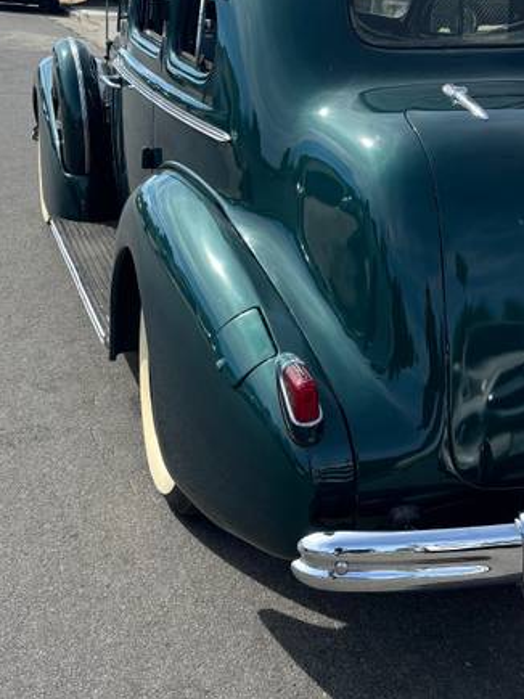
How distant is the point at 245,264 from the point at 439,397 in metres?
0.69

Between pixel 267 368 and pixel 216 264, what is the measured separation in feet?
1.43

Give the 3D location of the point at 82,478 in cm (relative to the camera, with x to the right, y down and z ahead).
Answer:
(-61, 43, 384)

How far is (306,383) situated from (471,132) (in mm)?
754

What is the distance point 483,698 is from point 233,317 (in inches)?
45.4

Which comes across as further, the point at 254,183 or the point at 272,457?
the point at 254,183

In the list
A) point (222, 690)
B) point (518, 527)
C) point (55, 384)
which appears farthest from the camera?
point (55, 384)

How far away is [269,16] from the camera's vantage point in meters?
3.16

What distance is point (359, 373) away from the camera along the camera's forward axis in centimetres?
255

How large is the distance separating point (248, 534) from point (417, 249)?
2.66ft

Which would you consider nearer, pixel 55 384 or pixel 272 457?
pixel 272 457

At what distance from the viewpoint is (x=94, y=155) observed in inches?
198

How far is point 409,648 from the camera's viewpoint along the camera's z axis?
299 cm

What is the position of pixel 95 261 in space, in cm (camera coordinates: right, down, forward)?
(-70, -38, 466)

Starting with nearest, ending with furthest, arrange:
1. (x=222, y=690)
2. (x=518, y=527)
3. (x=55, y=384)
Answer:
1. (x=518, y=527)
2. (x=222, y=690)
3. (x=55, y=384)

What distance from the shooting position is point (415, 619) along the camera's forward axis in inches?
122

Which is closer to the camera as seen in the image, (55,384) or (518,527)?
(518,527)

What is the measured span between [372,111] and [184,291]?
700 millimetres

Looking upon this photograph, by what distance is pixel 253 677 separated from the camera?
2860 millimetres

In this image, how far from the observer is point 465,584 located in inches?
94.0

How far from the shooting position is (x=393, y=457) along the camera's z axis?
2491 mm

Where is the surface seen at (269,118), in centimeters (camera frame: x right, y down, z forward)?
(2, -66, 303)

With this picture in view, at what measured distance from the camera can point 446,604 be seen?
3.17 metres
